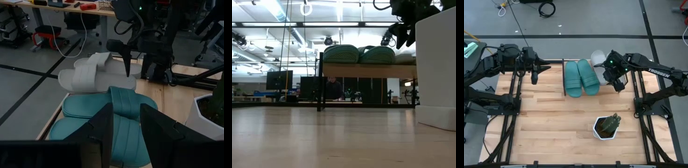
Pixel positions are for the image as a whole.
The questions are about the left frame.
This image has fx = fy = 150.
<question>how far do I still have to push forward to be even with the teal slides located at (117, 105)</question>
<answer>24.7 cm</answer>
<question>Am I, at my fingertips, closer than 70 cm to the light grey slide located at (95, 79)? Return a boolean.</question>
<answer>true</answer>
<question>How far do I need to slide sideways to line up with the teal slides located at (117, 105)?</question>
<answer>left by 0.1 cm</answer>
